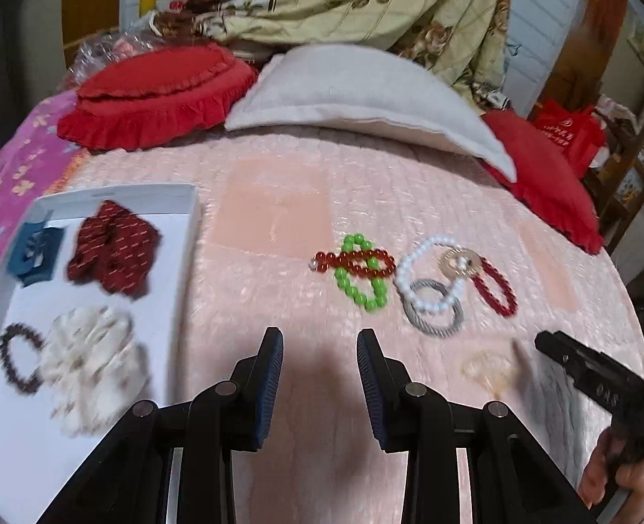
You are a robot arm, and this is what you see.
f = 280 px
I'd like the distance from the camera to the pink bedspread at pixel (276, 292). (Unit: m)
0.210 metres
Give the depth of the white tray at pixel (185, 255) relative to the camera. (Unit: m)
0.191 metres
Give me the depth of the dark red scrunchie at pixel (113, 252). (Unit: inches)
6.5 inches
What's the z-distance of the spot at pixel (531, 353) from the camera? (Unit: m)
0.220 metres
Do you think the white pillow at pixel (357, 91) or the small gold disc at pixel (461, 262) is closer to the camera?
The small gold disc
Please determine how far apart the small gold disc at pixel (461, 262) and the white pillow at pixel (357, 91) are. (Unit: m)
0.247 metres
